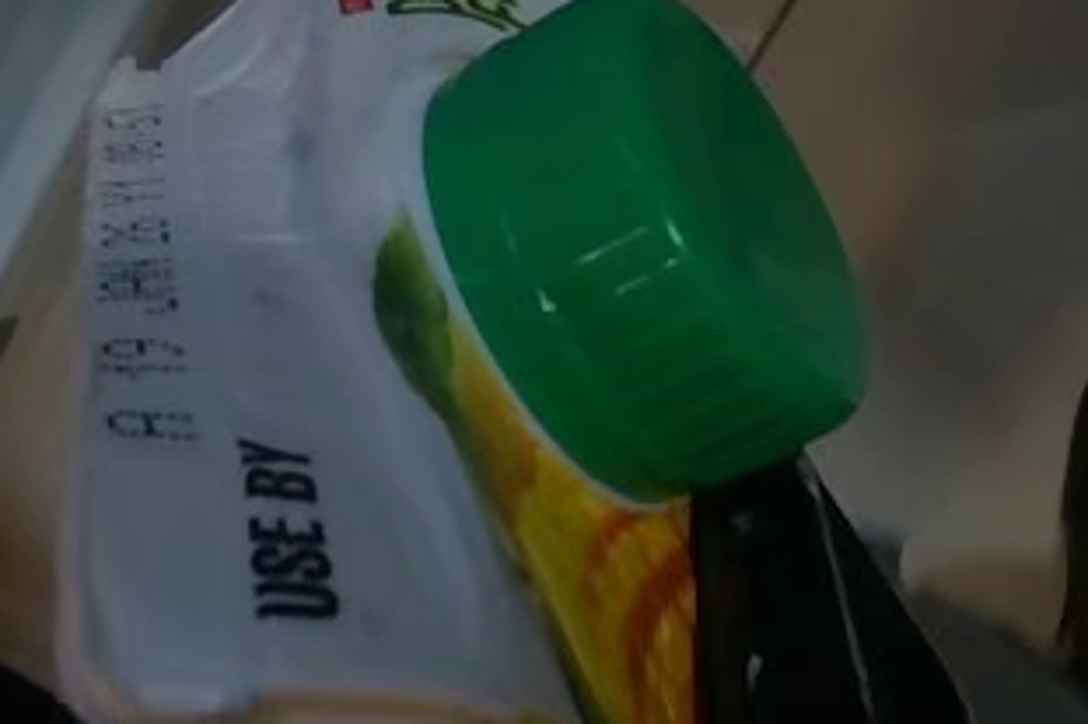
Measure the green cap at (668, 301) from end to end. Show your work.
Physical span ~ 2.6 cm
Edge pixels: (532, 29), (751, 467)
Span in pixels = sqrt((751 - 532)**2 + (467 - 29)**2) = 490 px
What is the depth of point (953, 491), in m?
0.700
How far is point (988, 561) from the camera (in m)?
0.702
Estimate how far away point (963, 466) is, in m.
0.700
